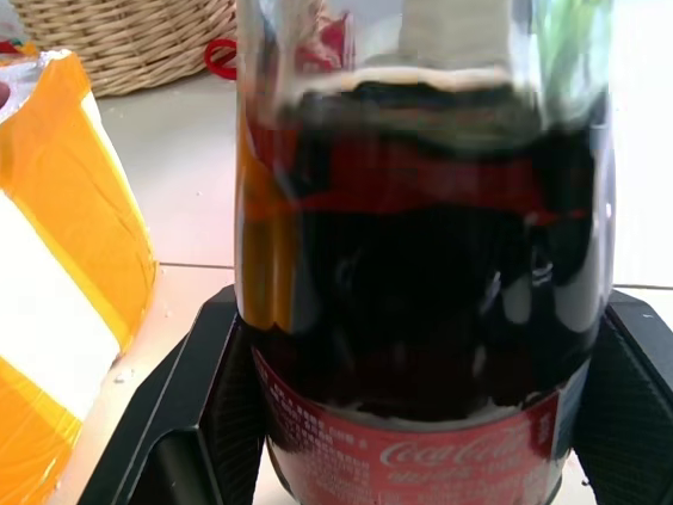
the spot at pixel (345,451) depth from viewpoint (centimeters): 6
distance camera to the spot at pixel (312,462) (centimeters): 6
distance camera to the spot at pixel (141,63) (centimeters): 39
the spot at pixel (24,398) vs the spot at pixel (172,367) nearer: spot at pixel (172,367)
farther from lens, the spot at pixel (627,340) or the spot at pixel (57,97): spot at pixel (57,97)
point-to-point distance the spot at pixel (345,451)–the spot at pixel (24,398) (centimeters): 13
